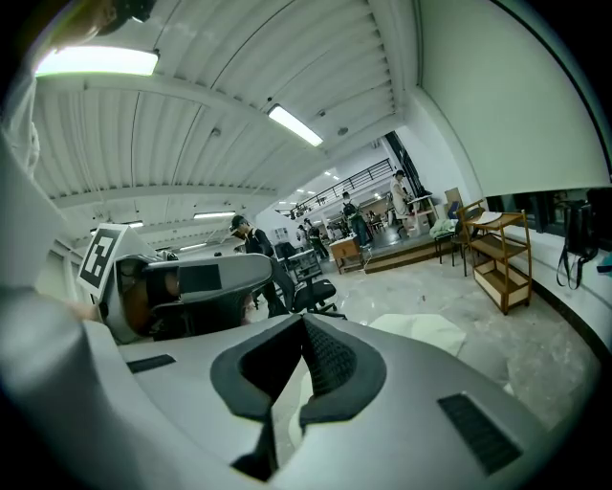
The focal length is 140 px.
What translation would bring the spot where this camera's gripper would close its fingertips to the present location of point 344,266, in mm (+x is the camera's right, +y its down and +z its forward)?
(1018, 544, 3308)

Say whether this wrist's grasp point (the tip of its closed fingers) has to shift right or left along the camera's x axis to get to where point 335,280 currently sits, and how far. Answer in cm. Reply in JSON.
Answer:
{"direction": "right", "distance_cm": 70.6}

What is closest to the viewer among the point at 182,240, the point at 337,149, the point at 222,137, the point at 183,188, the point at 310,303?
the point at 310,303

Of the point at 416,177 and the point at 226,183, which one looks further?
the point at 416,177

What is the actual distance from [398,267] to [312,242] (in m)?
2.700

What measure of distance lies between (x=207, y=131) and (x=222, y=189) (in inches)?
62.67

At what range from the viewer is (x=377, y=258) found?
9.354 feet

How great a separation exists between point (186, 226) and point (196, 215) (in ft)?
3.632

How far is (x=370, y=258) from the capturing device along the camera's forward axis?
9.733 feet

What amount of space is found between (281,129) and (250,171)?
1.269 metres

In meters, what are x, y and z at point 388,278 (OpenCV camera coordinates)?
(1.387, 0.600, 2.107)

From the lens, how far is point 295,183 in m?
3.956

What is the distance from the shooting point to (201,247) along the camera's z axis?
435.9cm

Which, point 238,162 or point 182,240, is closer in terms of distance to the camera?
point 238,162

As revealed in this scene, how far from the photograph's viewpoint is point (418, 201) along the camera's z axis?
2.547 meters

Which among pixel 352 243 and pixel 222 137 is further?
pixel 352 243

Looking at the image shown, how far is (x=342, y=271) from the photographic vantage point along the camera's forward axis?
3.431 metres

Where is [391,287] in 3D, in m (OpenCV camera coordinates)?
(1.253, 0.647, 1.813)

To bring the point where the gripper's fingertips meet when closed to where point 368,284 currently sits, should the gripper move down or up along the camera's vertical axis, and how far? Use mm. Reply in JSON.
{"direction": "down", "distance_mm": 657}

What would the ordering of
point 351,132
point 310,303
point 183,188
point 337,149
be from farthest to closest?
1. point 337,149
2. point 351,132
3. point 183,188
4. point 310,303

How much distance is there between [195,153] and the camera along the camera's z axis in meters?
1.719

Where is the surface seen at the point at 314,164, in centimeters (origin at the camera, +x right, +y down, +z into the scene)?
(28.1, -201.7, 346.5)

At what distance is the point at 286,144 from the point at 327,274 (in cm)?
320.2

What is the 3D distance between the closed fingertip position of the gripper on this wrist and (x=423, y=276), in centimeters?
234.3

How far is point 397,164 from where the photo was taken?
17.821ft

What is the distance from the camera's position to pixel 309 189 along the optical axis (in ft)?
17.369

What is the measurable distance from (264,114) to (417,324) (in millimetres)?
2606
